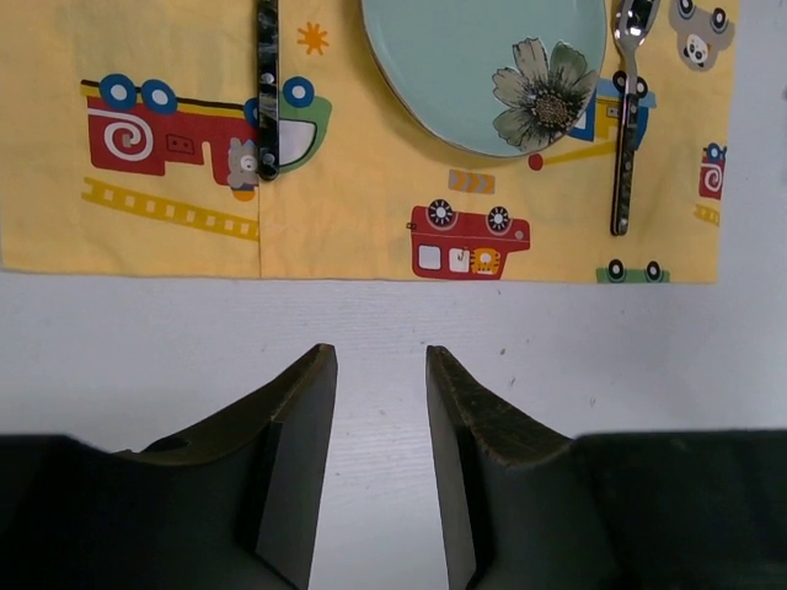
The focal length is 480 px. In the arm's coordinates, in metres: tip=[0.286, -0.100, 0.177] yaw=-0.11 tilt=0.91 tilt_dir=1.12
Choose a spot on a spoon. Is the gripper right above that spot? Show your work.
Spoon: pixel (635, 17)
Going straight down, the gripper lands at: (284, 315)
Error right in the image ≈ 0.277 m
Error up in the image ≈ 0.231 m
Image right, in the arm's axes = (cos(yaw), sin(yaw)) = (cos(-0.11), sin(-0.11)) = (0.994, -0.110)
Image up, in the arm's axes = (-sin(yaw), cos(yaw)) = (0.110, 0.994)
Move = error right · image right + error up · image up = 0.277 · (0.994, -0.110) + 0.231 · (0.110, 0.994) = (0.301, 0.199) m
Goal = tip + move = (0.286, -0.100) + (0.301, 0.199) = (0.587, 0.099) m
Length of the move = √(0.301² + 0.199²) = 0.361 m
Lined up (within 0.02 m)? 0.361 ≥ 0.02, so no
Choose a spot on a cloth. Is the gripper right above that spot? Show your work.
Cloth: pixel (132, 181)
Going straight down, the gripper lands at: (284, 315)
Error right in the image ≈ -0.083 m
Error up in the image ≈ 0.077 m
Image right, in the arm's axes = (cos(yaw), sin(yaw)) = (cos(-0.11), sin(-0.11)) = (0.994, -0.110)
Image up, in the arm's axes = (-sin(yaw), cos(yaw)) = (0.110, 0.994)
Move = error right · image right + error up · image up = -0.083 · (0.994, -0.110) + 0.077 · (0.110, 0.994) = (-0.074, 0.086) m
Goal = tip + move = (0.286, -0.100) + (-0.074, 0.086) = (0.212, -0.014) m
Length of the move = √((-0.074)² + 0.086²) = 0.113 m
Lined up (within 0.02 m)? 0.113 ≥ 0.02, so no
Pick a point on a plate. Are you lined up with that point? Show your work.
Plate: pixel (465, 64)
Going straight down, the gripper lands at: (284, 315)
Error right in the image ≈ 0.123 m
Error up in the image ≈ 0.171 m
Image right, in the arm's axes = (cos(yaw), sin(yaw)) = (cos(-0.11), sin(-0.11)) = (0.994, -0.110)
Image up, in the arm's axes = (-sin(yaw), cos(yaw)) = (0.110, 0.994)
Move = error right · image right + error up · image up = 0.123 · (0.994, -0.110) + 0.171 · (0.110, 0.994) = (0.141, 0.156) m
Goal = tip + move = (0.286, -0.100) + (0.141, 0.156) = (0.427, 0.056) m
Length of the move = √(0.141² + 0.156²) = 0.210 m
Lined up (within 0.02 m)? 0.210 ≥ 0.02, so no
